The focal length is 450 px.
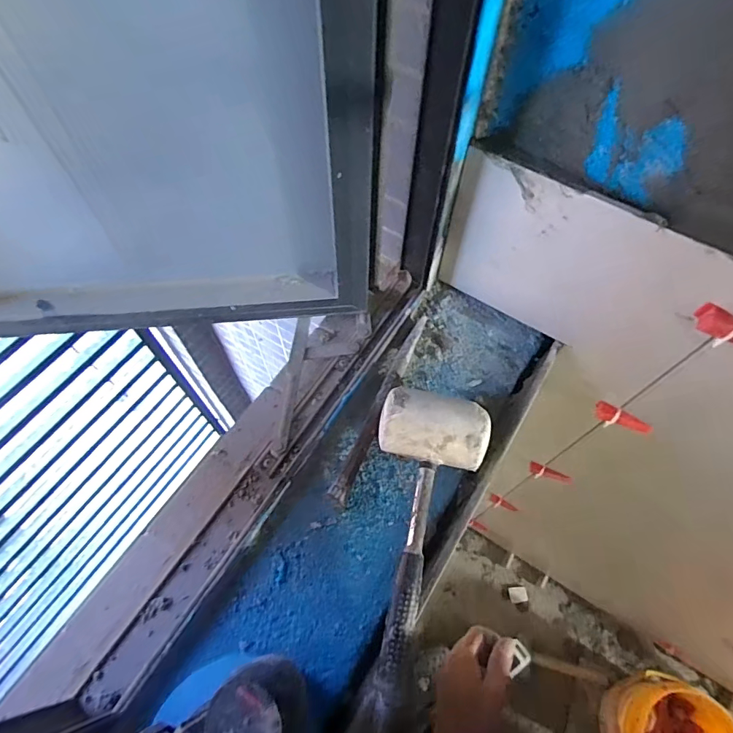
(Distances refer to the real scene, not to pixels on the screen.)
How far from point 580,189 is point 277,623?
1.530ft

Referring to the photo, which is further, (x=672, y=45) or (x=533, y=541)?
(x=533, y=541)

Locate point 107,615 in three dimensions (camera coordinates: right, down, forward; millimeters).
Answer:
(-238, 230, 424)

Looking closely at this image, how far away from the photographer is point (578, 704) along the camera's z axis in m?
1.178

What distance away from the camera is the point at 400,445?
1.429 feet

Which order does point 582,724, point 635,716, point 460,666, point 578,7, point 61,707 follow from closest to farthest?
1. point 578,7
2. point 61,707
3. point 460,666
4. point 635,716
5. point 582,724

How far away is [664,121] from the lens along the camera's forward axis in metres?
0.332

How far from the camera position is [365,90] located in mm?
321

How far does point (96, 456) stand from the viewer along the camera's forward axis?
124.0 centimetres

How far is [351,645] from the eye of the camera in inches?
15.67

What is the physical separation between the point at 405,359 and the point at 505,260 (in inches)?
6.22

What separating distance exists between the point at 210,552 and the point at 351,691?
0.579ft

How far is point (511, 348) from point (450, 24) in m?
0.336

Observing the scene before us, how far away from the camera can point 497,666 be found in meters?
0.493

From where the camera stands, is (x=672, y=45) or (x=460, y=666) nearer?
(x=672, y=45)

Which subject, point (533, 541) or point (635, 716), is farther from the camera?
point (533, 541)

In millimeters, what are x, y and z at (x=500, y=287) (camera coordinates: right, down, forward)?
(161, -94, 537)

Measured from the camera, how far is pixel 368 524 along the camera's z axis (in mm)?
449

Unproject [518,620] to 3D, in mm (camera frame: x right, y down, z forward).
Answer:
(438, 731, 1287)

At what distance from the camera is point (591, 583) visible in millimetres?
1326

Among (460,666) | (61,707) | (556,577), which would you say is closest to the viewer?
(61,707)

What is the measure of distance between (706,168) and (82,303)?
630mm
